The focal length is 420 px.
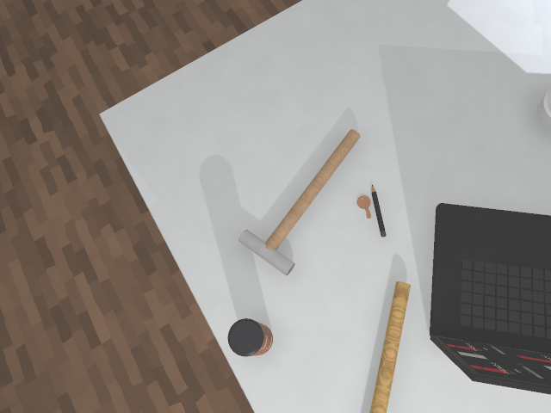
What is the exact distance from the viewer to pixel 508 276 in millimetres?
719

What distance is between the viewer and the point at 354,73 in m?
0.890

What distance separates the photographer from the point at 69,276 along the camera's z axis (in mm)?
1649

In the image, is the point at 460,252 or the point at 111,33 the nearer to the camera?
the point at 460,252

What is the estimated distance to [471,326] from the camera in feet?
2.297

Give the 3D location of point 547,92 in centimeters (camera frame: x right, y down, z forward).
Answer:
(51.2, -21.4, 79.7)

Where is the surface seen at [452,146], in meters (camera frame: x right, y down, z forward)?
(0.340, -0.115, 0.816)

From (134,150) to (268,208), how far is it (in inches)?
12.32

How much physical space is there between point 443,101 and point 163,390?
1.287 metres

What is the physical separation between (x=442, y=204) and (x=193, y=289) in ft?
1.574

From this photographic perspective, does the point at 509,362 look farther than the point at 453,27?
No

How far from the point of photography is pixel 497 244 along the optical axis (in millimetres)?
738

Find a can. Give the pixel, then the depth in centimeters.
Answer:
(250, 337), 61.2 centimeters

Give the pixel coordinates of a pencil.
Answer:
[378,212]

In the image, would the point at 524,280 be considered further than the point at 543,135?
No

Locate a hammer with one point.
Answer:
(297, 210)

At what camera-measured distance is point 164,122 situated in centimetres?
89.9

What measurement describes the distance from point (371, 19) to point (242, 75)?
1.014 ft

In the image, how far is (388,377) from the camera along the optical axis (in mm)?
677

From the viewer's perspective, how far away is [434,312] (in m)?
0.713
